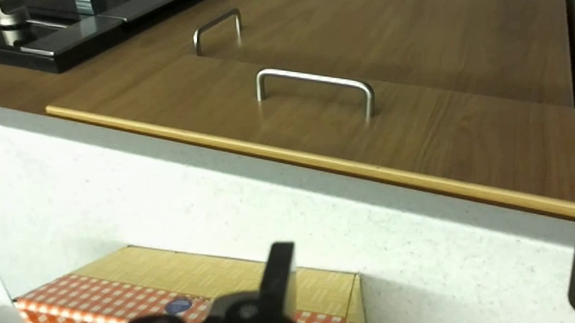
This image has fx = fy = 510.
viewer distance to the point at <534, 311>: 32.7 cm
viewer distance to the point at <555, 216>: 33.0 cm
viewer distance to the point at <150, 230>: 43.8 cm
viewer distance to the point at <56, 1>: 75.4 cm
viewer distance to the point at <353, 93>: 47.7 cm
viewer distance to the point at <564, 274>: 30.5 cm
the point at <103, 229> camera distance: 46.4 cm
